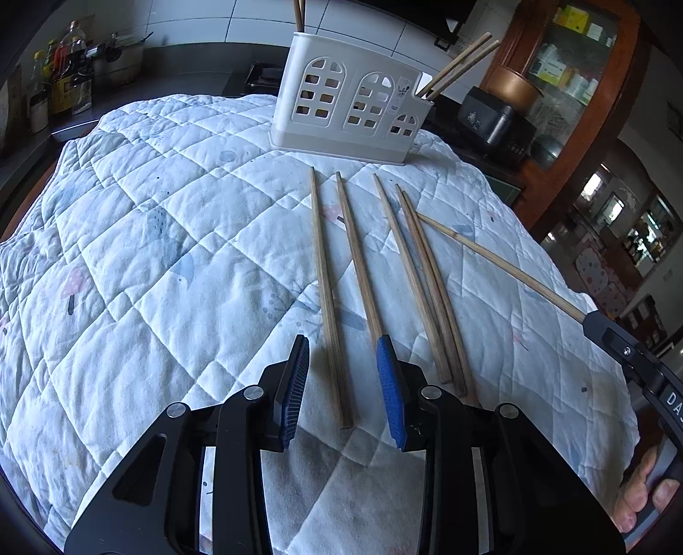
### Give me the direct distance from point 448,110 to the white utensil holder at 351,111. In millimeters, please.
Somewhere around 1121 mm.

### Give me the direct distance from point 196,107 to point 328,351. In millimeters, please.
Somewhere around 431 mm.

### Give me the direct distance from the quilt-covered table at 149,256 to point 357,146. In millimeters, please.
Somewhere around 267 mm.

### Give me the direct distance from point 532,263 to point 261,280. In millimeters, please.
Somewhere around 355 mm.

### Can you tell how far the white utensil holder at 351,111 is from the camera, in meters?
0.262 m or so.

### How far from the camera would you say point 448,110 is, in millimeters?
About 1043 mm.

